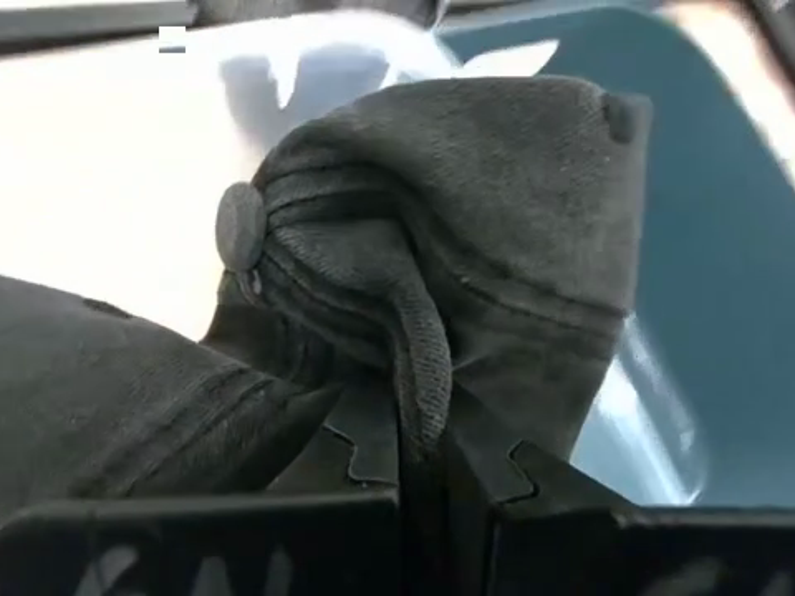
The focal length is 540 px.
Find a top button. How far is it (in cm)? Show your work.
Pixel: (240, 224)
Endpoints: (240, 182), (240, 272)
Apparent size = 272 - 182 = 90 px
Real size ≈ 1.8 cm
Depth = focal length · real size / apparent size = 540 · 1.8 / 90 = 10.8 cm
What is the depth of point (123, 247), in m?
0.277
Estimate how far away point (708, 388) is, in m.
0.307
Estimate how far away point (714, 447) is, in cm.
30.8
